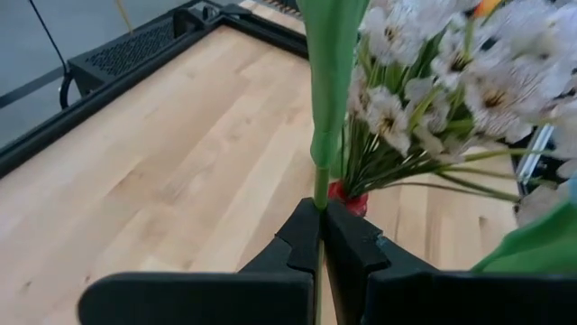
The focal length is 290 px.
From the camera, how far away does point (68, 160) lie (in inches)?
15.62

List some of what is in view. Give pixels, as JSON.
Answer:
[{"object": "green tulip stem", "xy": [322, 107]}]

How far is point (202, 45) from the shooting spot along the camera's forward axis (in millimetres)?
655

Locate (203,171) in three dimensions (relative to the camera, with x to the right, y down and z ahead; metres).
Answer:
(-0.131, 0.010, 0.435)

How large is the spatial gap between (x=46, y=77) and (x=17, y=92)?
0.622ft

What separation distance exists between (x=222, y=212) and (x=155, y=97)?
26.1cm

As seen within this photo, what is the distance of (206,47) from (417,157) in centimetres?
59.4

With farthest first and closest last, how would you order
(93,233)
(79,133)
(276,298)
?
(79,133)
(93,233)
(276,298)

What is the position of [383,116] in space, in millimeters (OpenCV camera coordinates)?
(46, -24, 144)

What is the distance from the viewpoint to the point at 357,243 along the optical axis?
0.070 metres

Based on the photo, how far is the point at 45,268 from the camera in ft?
1.014

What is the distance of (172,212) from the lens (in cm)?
38.4

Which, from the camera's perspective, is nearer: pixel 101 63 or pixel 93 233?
pixel 93 233

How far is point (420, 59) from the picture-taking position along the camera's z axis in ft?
0.475

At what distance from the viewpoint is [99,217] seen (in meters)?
0.357

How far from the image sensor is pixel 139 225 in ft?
1.188

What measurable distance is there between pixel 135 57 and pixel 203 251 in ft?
3.087

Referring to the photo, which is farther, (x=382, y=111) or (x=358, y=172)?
(x=358, y=172)
